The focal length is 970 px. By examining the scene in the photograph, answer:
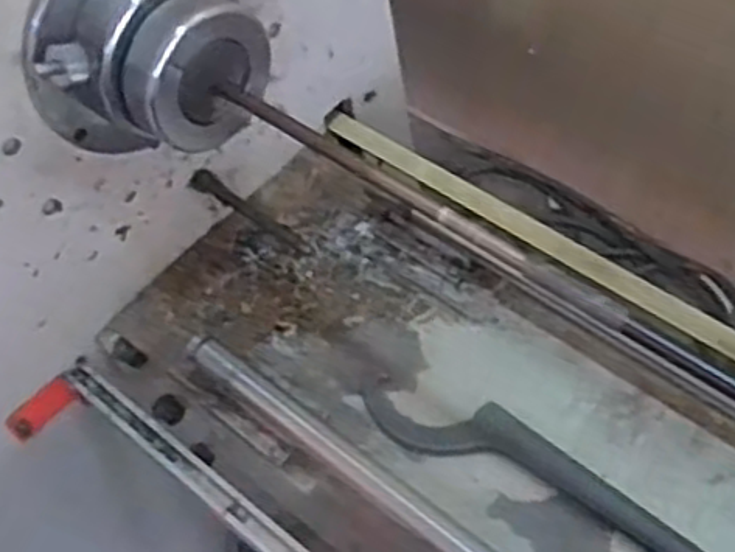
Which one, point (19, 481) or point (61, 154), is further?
point (19, 481)

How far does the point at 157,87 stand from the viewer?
2.280 ft

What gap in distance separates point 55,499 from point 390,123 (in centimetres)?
53.3

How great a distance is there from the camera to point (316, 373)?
0.87 m

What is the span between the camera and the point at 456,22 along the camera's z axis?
1.57m

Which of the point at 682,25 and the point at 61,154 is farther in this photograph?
the point at 682,25

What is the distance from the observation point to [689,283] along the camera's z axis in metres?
1.60

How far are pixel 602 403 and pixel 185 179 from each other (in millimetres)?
423

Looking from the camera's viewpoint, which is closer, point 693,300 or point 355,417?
point 355,417

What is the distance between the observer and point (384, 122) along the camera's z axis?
1096 mm

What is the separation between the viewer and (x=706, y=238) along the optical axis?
63.18 inches

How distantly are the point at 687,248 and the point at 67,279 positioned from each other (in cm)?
112.2

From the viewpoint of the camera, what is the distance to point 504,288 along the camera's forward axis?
0.88 metres

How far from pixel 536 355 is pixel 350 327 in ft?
0.57

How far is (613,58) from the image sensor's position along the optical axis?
1.50 m

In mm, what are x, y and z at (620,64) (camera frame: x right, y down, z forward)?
(399, -333, 1506)

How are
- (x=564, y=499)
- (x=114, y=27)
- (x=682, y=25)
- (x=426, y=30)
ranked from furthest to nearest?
(x=426, y=30), (x=682, y=25), (x=564, y=499), (x=114, y=27)

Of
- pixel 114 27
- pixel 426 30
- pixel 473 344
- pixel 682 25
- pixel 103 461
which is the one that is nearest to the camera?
pixel 114 27

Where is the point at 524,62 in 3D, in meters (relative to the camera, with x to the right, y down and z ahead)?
(0.256, -0.348, 1.569)

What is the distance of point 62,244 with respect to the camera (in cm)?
83.6

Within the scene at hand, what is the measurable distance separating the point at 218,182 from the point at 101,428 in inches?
10.97

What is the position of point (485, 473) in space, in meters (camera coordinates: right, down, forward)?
(0.097, 0.162, 0.791)

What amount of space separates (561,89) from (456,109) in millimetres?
195
